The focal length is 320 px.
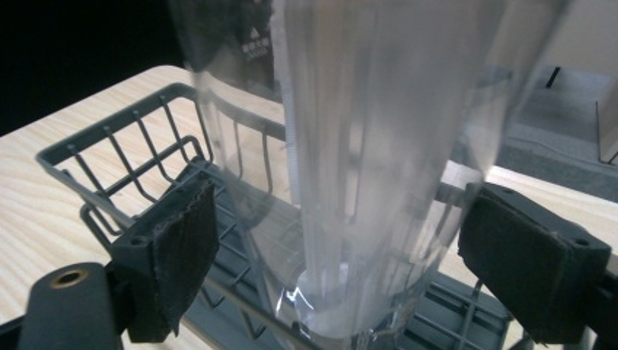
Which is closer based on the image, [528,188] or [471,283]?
[471,283]

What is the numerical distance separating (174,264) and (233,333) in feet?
0.428

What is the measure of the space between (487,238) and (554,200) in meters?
0.249

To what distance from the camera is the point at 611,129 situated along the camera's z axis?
126.8 cm

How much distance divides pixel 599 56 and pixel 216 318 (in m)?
1.610

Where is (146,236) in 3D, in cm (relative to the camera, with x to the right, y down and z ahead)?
(-3.3, 1.3, 6.4)

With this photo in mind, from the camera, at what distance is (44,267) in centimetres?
22.9

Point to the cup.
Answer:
[372,168]

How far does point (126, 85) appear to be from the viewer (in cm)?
43.3

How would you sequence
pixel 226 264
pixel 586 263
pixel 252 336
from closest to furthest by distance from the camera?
pixel 586 263 → pixel 252 336 → pixel 226 264

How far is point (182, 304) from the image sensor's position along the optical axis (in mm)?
74

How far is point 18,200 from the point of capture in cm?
27.8

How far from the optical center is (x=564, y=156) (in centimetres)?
123.7

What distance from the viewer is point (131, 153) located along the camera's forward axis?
12.72 inches

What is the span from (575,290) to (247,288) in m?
0.162

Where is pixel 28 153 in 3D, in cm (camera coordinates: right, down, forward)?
(-29.0, -2.2, 32.6)

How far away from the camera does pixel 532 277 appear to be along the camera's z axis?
2.74 inches

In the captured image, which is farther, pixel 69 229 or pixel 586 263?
pixel 69 229
